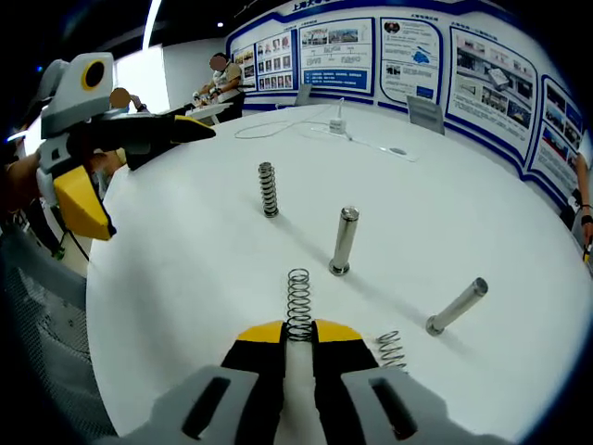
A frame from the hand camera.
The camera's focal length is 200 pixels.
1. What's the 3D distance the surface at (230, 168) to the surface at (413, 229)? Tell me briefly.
The 3D distance between the surface at (230, 168) and the surface at (413, 229) comes to 29.4 centimetres.
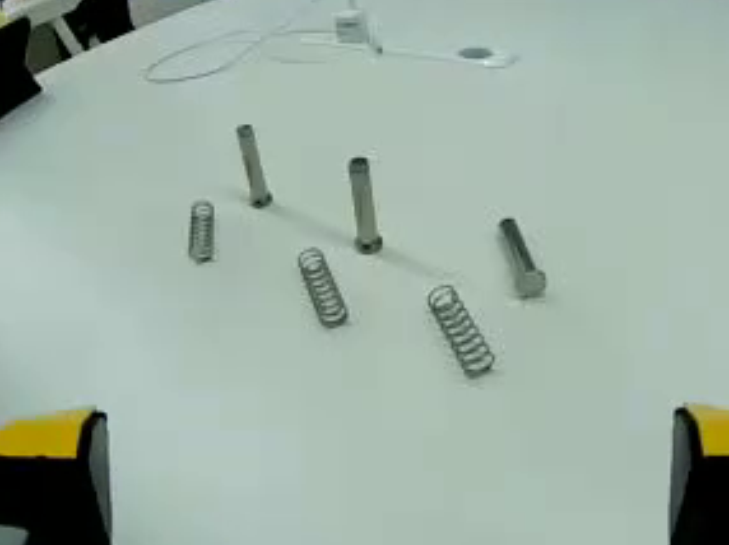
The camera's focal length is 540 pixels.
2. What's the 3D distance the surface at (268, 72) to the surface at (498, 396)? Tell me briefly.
The 3D distance between the surface at (268, 72) and the surface at (498, 396) comes to 49.4 centimetres.
